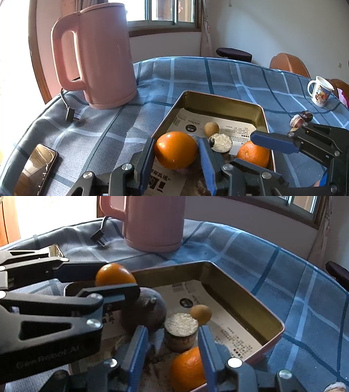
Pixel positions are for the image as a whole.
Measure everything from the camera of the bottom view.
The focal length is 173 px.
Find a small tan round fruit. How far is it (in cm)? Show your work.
Location: (201, 313)
Edges: (194, 305), (208, 321)
Size in the image = √((208 − 194)² + (321 − 305)²) = 21 px
True size ≈ 2.5 cm
Depth = focal length × true size / size in the image = 173 × 2.5 / 21 = 20.6 cm
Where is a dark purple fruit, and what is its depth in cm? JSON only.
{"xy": [145, 312], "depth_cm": 15.5}
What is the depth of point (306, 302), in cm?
25.1
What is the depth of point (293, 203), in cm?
134.0
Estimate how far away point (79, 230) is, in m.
0.355
